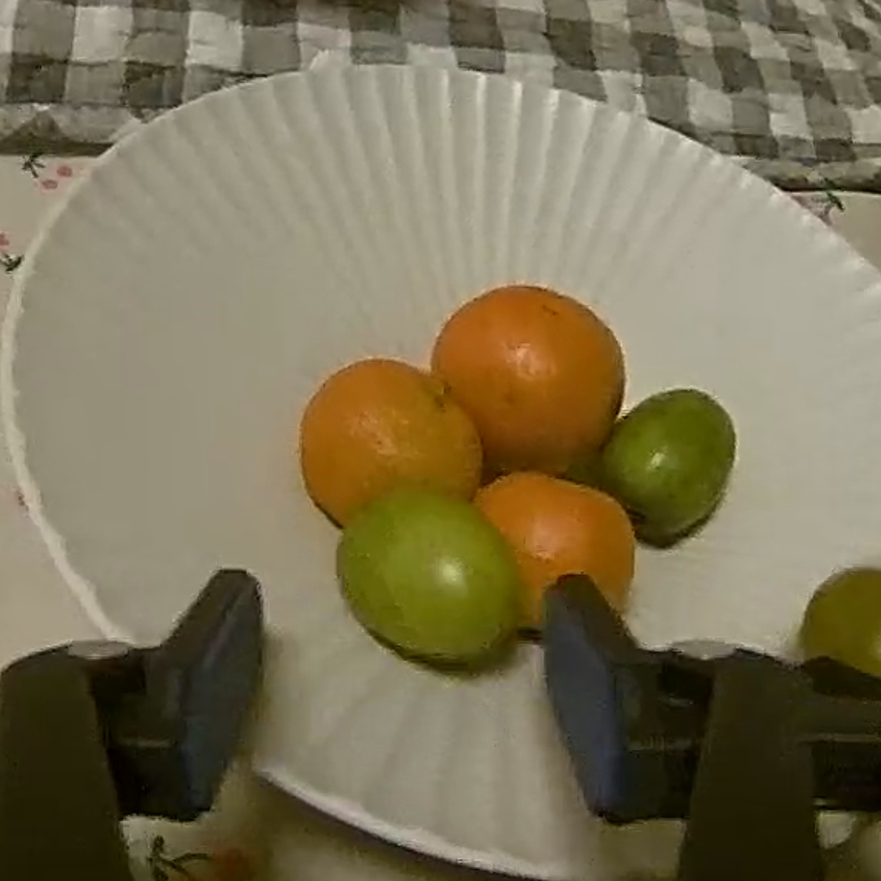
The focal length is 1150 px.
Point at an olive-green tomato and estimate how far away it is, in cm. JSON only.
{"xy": [875, 626], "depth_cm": 17.2}
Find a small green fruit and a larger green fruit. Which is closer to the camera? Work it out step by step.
Small green fruit: pixel (670, 462), depth ≈ 23.5 cm
Larger green fruit: pixel (428, 576), depth ≈ 18.7 cm
Depths: 18.7 < 23.5
Closer to the camera: larger green fruit
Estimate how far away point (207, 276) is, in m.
0.24
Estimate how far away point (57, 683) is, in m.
0.10
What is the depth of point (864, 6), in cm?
42.6
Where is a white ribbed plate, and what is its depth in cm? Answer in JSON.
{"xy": [267, 250], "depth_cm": 25.9}
